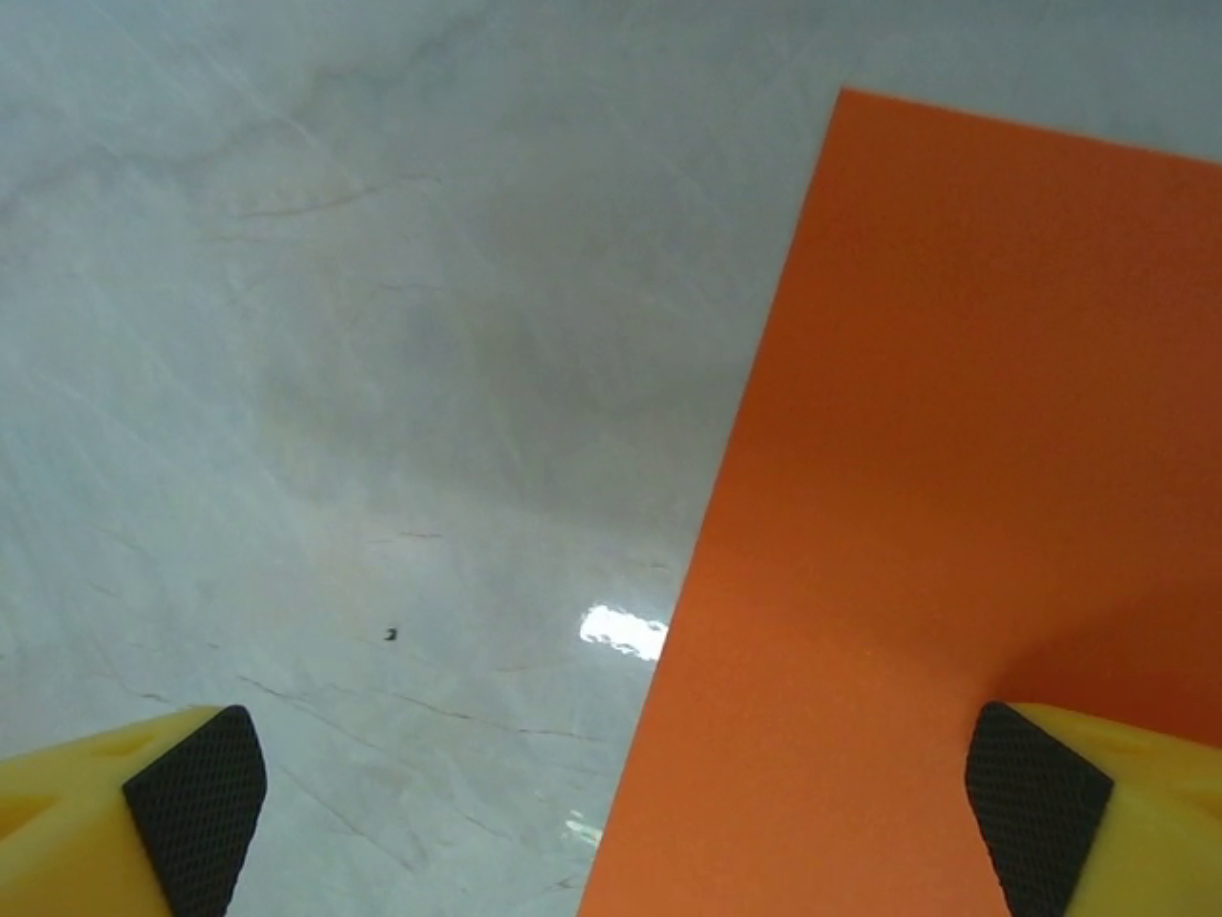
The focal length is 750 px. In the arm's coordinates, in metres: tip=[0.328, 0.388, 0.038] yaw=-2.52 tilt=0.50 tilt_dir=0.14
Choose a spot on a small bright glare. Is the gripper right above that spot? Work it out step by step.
Small bright glare: pixel (623, 629)
Where the gripper would land: (678, 661)
Gap right in the image ≈ -0.009 m
Gap up in the image ≈ 0.003 m
Image right, in the arm's axes = (cos(yaw), sin(yaw)) = (cos(-2.52), sin(-2.52)) = (-0.813, -0.582)
Image up, in the arm's axes = (-sin(yaw), cos(yaw)) = (0.582, -0.813)
Move = gap right · image right + gap up · image up = -0.009 · (-0.813, -0.582) + 0.003 · (0.582, -0.813) = (0.009, 0.003) m
New position = tip + move = (0.328, 0.388) + (0.009, 0.003) = (0.337, 0.391) m
Length of the move = √(0.009² + 0.003²) = 0.009 m
Lined up (within 0.02 m)? 0.009 < 0.02, so yes
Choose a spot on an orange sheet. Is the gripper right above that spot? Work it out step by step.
Orange sheet: pixel (955, 459)
Where the gripper would land: (678, 661)
Gap right in the image ≈ 0.035 m
Gap up in the image ≈ 0.035 m
Image right, in the arm's axes = (cos(yaw), sin(yaw)) = (cos(-2.52), sin(-2.52)) = (-0.813, -0.582)
Image up, in the arm's axes = (-sin(yaw), cos(yaw)) = (0.582, -0.813)
Move = gap right · image right + gap up · image up = 0.035 · (-0.813, -0.582) + 0.035 · (0.582, -0.813) = (-0.008, -0.049) m
New position = tip + move = (0.328, 0.388) + (-0.008, -0.049) = (0.320, 0.339) m
Length of the move = √((-0.008)² + (-0.049)²) = 0.050 m
Lined up (within 0.02 m)? 0.050 ≥ 0.02, so no
